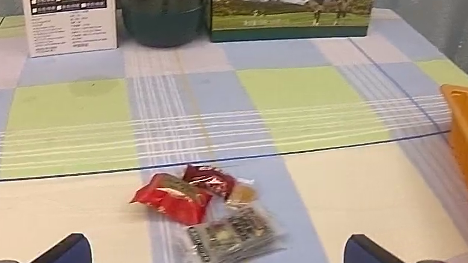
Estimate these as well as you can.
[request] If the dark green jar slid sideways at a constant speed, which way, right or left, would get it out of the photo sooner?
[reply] left
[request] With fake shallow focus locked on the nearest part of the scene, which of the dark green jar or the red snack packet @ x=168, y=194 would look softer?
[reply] the dark green jar
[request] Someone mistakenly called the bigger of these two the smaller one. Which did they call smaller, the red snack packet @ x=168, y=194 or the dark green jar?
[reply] the dark green jar
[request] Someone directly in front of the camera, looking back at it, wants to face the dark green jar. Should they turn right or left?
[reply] right
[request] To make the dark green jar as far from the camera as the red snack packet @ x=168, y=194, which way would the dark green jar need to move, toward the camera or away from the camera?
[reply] toward the camera
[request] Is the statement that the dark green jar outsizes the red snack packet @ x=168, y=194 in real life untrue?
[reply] no
